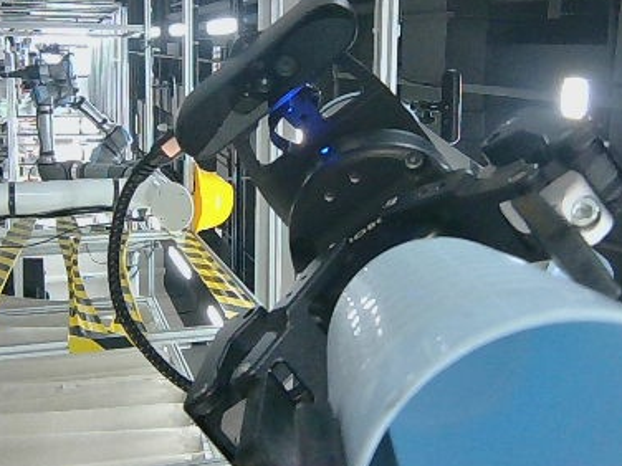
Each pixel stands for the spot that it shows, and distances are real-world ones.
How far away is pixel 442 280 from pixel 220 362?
12.9 cm

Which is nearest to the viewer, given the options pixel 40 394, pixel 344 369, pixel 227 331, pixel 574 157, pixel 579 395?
pixel 344 369

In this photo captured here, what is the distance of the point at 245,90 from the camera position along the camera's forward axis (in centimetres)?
31.7

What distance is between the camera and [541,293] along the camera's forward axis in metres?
0.15

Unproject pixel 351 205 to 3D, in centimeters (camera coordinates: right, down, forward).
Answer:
(1.6, -1.1, 30.6)

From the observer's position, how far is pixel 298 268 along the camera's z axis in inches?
12.66

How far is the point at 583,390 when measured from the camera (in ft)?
0.64

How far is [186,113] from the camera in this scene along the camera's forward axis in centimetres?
32.9

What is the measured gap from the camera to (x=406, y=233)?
26.8 centimetres

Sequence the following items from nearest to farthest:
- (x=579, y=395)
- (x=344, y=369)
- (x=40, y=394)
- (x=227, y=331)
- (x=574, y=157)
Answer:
1. (x=344, y=369)
2. (x=579, y=395)
3. (x=574, y=157)
4. (x=227, y=331)
5. (x=40, y=394)

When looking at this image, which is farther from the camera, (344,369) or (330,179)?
(330,179)

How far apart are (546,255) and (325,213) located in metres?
0.09

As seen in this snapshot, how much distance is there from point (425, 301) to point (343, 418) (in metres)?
0.03

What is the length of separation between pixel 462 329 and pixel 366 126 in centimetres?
18.5

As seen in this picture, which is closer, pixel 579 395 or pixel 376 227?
pixel 579 395

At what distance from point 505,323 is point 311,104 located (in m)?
0.20

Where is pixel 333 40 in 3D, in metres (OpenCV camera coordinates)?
(0.009, -0.077, 0.306)

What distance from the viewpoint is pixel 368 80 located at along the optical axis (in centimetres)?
33.6

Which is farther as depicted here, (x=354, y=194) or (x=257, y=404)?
(x=354, y=194)

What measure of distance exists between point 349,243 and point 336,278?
1.4 cm

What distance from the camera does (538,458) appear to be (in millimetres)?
205

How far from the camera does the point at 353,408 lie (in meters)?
0.15

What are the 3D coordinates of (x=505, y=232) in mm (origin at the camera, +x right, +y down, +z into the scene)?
(62, 0, 252)
